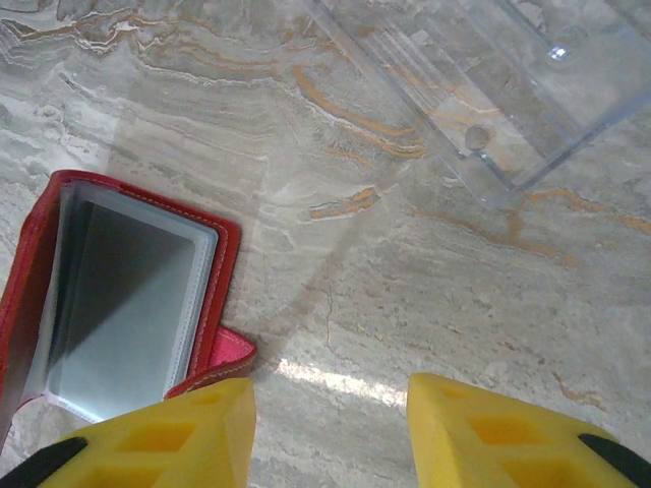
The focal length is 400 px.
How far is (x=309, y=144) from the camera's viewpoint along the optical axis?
0.14 metres

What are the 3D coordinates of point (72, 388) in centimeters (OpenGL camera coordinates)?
(-11.4, -6.5, -17.6)

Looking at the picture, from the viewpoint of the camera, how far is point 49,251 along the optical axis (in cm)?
15.0

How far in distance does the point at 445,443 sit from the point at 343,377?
7.4 centimetres

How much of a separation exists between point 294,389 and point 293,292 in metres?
0.04

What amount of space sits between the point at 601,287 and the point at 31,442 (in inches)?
10.11

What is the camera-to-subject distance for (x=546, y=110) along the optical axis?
0.11 meters

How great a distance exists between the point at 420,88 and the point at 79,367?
0.587 ft

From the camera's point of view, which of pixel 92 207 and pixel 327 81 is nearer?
pixel 327 81

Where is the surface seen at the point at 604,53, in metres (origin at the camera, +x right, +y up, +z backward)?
(0.074, 0.051, -0.105)

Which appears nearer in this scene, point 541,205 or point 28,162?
point 541,205

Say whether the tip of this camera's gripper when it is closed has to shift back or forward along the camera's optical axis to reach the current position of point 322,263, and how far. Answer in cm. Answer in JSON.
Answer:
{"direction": "forward", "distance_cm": 4.4}

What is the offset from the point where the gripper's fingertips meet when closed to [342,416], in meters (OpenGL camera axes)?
(0.004, -0.025, -0.046)

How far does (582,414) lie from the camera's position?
11.4 cm

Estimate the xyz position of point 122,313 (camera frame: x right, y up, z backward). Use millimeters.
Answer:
(-84, -29, -163)

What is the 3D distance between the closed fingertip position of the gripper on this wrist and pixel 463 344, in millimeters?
52

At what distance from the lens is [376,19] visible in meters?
0.12

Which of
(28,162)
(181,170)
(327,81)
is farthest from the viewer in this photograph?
(28,162)

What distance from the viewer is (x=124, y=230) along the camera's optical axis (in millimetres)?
157

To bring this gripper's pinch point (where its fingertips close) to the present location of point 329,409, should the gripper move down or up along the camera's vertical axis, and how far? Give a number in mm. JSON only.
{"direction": "down", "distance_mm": 23}

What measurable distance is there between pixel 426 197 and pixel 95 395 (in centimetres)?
16.3

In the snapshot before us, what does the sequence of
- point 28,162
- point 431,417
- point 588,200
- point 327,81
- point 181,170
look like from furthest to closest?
point 28,162, point 181,170, point 327,81, point 588,200, point 431,417

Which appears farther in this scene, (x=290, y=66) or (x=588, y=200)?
(x=290, y=66)

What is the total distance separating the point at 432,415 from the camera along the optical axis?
7.4 cm

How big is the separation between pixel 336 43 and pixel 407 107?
32 mm

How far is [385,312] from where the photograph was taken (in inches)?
5.17

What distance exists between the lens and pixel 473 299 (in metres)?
0.12
